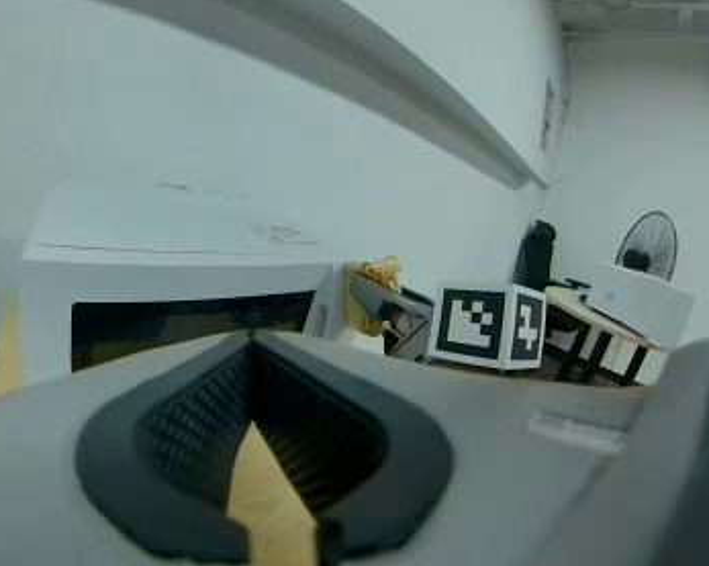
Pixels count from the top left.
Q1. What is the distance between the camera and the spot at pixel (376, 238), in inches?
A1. Roughly 47.6 inches.

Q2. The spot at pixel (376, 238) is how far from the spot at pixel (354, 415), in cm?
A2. I'd say 114.9 centimeters.

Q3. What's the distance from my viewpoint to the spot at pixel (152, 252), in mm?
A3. Looks like 235 millimeters.

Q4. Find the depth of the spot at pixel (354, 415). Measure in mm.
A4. 82 millimeters, roughly.

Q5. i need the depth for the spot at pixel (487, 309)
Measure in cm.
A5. 26.8 centimeters.

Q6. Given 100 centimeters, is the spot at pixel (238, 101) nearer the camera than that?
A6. Yes.

